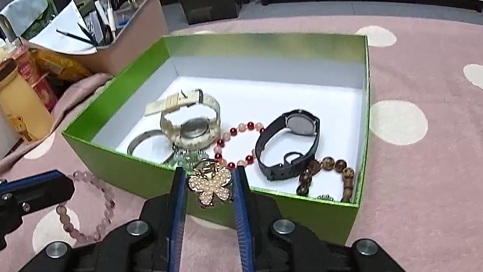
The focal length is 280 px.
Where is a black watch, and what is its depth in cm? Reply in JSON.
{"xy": [300, 122], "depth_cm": 25.6}
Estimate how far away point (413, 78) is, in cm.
28.4
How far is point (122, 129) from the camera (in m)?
0.331
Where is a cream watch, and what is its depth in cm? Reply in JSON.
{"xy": [199, 132], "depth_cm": 28.8}
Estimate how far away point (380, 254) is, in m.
0.057
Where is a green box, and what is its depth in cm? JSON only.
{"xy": [328, 64], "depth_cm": 29.5}
